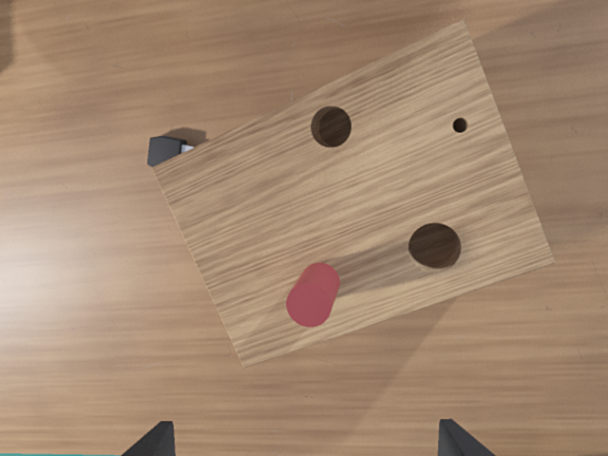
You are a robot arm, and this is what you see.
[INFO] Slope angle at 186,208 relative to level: 0 deg
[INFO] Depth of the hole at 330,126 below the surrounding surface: 2.2cm
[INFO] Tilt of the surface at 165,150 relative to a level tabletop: 0 deg
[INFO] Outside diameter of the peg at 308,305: 1.7cm
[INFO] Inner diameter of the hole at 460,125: 0.6cm
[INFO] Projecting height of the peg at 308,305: 2.9cm
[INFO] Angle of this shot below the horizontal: 75 deg
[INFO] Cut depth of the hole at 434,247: 2.1cm
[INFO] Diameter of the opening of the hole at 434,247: 2.0cm
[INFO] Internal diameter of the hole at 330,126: 1.6cm
